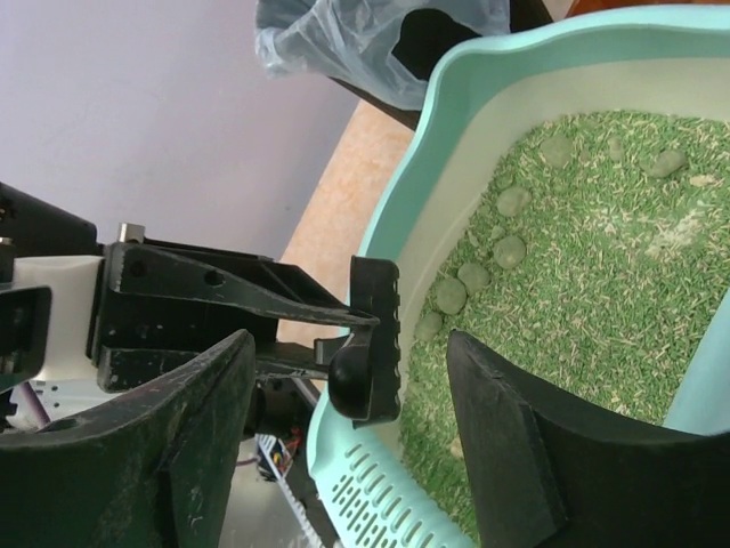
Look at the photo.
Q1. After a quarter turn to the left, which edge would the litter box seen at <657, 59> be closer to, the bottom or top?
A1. Top

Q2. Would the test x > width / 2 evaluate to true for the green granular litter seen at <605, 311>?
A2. Yes

